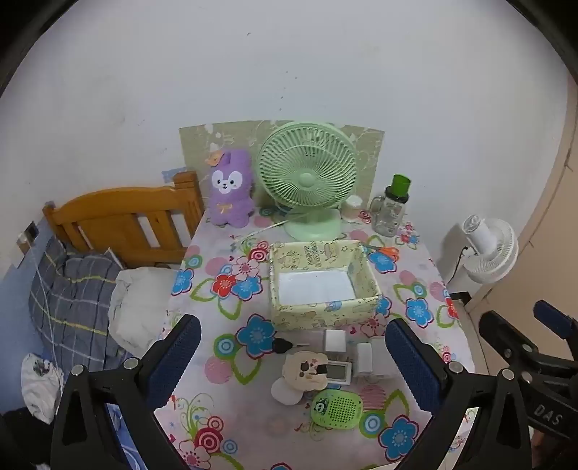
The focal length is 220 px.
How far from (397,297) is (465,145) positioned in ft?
2.026

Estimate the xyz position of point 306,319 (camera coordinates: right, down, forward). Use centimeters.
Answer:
(2.6, 12.1, 38.9)

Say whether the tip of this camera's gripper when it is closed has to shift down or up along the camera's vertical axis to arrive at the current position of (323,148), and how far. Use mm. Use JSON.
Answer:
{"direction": "up", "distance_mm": 229}

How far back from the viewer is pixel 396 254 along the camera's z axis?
59.3 cm

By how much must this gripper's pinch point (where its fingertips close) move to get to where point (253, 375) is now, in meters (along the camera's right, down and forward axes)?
(-0.070, 0.192, 0.234)

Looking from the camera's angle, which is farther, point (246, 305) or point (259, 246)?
point (259, 246)

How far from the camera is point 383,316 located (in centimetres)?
45.7

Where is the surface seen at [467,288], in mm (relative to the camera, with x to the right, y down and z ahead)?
(1290, 260, 1243)

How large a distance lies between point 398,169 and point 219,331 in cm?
70.2

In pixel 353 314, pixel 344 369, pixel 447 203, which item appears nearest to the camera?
pixel 344 369

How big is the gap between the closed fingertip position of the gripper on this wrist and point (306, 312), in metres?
0.245

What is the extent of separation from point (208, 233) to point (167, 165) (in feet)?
0.910

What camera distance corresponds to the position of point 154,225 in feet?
2.400

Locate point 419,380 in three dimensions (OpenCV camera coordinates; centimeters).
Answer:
(5.2, 5.2, 6.9)

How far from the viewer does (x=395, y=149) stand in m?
0.590

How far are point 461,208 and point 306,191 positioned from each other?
760 mm

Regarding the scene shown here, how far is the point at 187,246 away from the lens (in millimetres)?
842

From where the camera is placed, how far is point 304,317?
1.256 feet

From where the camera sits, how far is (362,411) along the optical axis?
1.011 ft

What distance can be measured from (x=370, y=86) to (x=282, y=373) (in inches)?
28.41

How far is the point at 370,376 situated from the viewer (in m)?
0.362

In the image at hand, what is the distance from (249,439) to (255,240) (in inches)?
19.41

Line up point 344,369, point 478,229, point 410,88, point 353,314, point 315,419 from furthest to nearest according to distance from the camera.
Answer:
point 478,229
point 410,88
point 353,314
point 344,369
point 315,419

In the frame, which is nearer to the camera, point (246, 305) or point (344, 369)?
point (344, 369)

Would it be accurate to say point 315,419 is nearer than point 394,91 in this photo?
Yes

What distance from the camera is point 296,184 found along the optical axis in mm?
446

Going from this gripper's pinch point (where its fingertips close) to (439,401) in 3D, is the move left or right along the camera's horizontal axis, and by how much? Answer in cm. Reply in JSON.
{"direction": "right", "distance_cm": 5.2}
